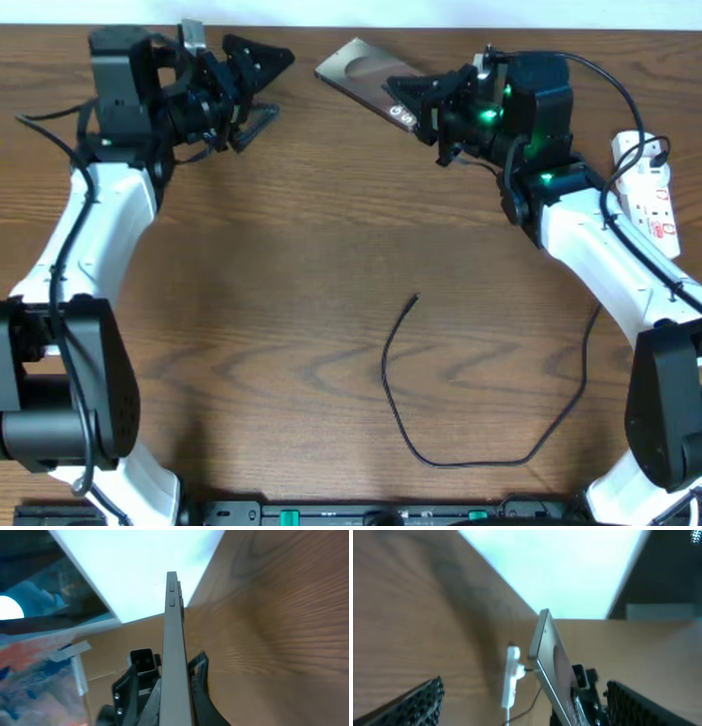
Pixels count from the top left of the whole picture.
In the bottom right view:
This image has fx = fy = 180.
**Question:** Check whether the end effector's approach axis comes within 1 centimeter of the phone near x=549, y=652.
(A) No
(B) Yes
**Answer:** A

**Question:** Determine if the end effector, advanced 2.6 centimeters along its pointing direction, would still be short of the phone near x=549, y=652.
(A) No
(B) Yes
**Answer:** B

